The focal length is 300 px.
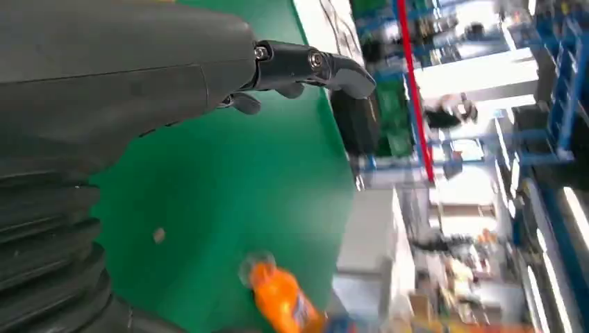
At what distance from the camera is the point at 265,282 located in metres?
0.48

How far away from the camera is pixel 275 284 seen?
476 mm

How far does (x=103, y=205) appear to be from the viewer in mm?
302

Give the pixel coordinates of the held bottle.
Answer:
(282,298)
